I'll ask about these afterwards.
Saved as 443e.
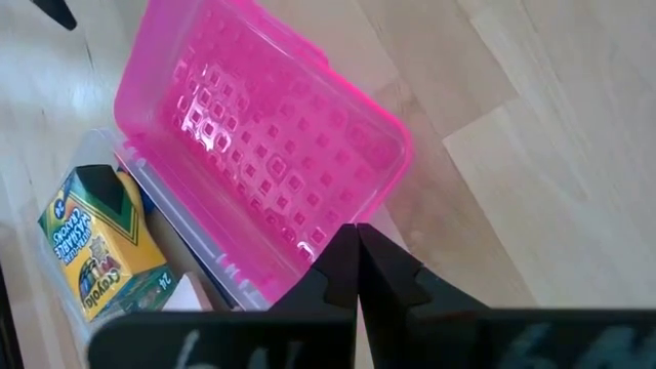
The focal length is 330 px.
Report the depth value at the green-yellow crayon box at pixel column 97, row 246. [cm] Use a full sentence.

The green-yellow crayon box at pixel column 97, row 246 lies at roughly 23.7 centimetres from the camera.

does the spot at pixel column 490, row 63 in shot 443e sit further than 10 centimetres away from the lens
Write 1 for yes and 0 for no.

1

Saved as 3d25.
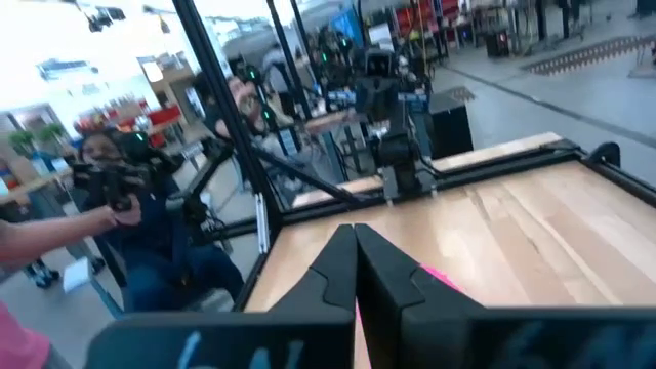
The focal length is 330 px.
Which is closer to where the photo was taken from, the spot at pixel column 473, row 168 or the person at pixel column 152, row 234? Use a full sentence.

For the spot at pixel column 473, row 168 versus the person at pixel column 152, row 234, closer to the camera is the spot at pixel column 473, row 168.

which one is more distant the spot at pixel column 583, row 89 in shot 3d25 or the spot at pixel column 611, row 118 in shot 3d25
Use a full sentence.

Comparing the spot at pixel column 611, row 118 in shot 3d25 and the spot at pixel column 583, row 89 in shot 3d25, the more distant object is the spot at pixel column 583, row 89 in shot 3d25.

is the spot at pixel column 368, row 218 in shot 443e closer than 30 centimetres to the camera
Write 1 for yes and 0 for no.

1

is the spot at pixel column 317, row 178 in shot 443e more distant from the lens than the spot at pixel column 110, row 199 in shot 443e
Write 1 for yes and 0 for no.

0

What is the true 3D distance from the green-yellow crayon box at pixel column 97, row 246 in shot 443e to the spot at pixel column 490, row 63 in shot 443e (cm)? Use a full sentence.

A string stretched from the green-yellow crayon box at pixel column 97, row 246 in shot 443e to the spot at pixel column 490, row 63 in shot 443e would measure 28.5 centimetres.

